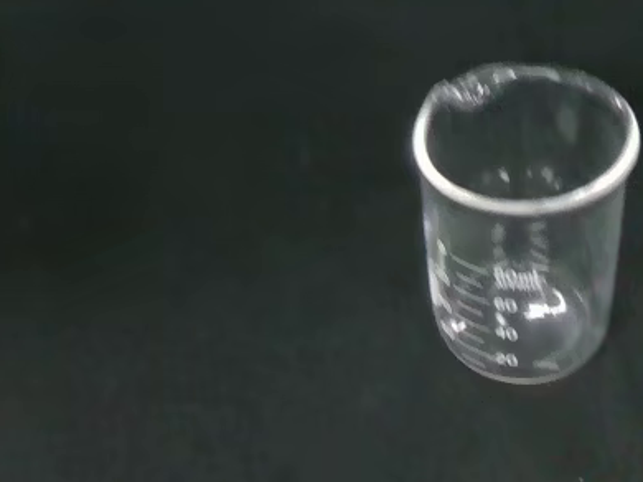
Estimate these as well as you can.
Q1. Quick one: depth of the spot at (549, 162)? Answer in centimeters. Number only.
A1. 28.5

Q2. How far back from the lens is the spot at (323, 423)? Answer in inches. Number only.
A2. 11.5

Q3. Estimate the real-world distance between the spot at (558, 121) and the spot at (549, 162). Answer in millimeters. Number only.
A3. 14

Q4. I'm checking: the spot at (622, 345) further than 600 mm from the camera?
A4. no

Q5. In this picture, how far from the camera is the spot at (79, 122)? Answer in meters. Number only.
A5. 0.395

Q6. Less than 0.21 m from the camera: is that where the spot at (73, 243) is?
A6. no

